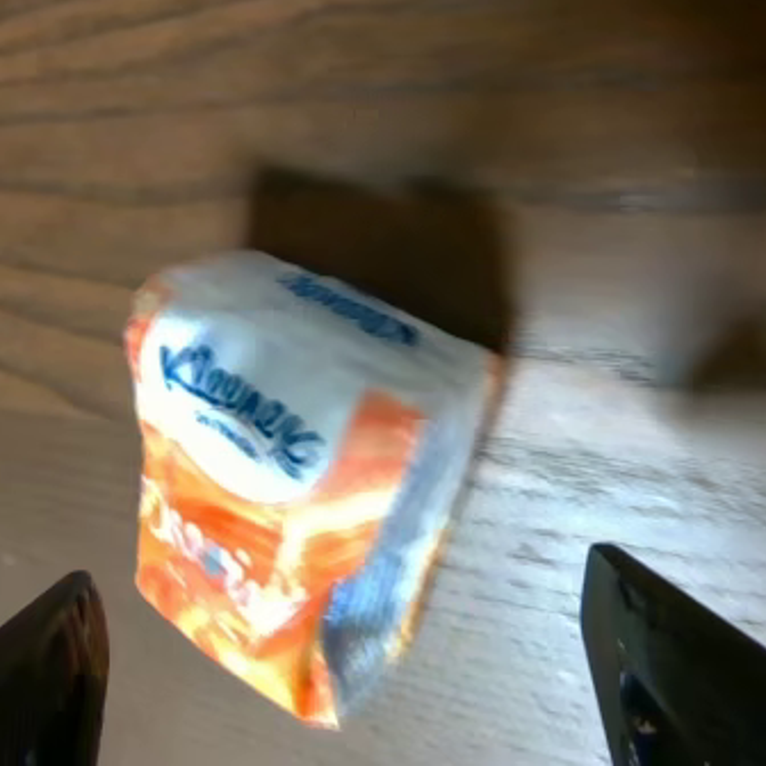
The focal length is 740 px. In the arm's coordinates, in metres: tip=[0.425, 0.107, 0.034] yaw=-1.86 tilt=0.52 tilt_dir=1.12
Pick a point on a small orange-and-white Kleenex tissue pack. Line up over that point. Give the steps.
Small orange-and-white Kleenex tissue pack: pixel (315, 400)
Where the gripper would land: (369, 566)
Offset right in the image ≈ -0.008 m
Offset up in the image ≈ 0.025 m
Image right, in the arm's axes = (cos(yaw), sin(yaw)) = (cos(-1.86), sin(-1.86)) = (-0.285, -0.958)
Image up, in the arm's axes = (-sin(yaw), cos(yaw)) = (0.958, -0.285)
Move = offset right * image right + offset up * image up = -0.008 * (-0.285, -0.958) + 0.025 * (0.958, -0.285) = (0.026, 0.001) m
Target = tip + move = (0.425, 0.107) + (0.026, 0.001) = (0.451, 0.108) m
Distance to move = sqrt(0.026^2 + 0.001^2) = 0.026 m
Lined up to begin with (within 0.02 m)? 0.026 >= 0.02, so no
